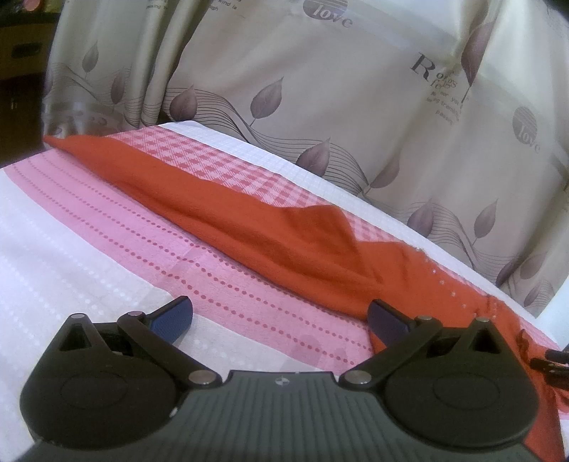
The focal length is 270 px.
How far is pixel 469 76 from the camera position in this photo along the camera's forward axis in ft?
0.94

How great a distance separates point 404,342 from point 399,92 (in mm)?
453

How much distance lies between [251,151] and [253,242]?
29.3 cm

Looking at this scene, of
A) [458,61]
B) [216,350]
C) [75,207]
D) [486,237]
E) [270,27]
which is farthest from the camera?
[486,237]

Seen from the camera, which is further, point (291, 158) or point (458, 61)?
point (291, 158)

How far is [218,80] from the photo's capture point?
42.8 centimetres

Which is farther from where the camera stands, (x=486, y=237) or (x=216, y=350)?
(x=486, y=237)

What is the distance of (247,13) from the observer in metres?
0.34

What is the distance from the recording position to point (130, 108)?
44.0 cm

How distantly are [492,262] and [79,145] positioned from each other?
757mm

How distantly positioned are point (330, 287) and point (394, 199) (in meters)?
0.33

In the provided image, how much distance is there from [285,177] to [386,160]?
18.9cm

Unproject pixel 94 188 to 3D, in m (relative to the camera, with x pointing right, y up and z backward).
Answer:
(-0.169, 0.046, -0.197)

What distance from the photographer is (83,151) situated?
21.1 centimetres

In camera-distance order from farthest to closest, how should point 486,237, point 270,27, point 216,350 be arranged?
1. point 486,237
2. point 270,27
3. point 216,350

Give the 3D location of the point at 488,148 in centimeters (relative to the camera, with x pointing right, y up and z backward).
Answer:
(39.7, 17.3, -37.4)

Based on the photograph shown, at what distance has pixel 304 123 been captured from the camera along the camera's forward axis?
456mm

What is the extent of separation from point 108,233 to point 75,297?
6.3 centimetres

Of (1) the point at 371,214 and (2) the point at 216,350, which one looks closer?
(2) the point at 216,350

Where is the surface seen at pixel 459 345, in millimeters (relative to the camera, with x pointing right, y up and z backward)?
(58, -35, -68)

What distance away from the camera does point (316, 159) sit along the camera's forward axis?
482mm

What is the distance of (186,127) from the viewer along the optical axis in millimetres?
436

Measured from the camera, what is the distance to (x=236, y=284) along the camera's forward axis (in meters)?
0.18
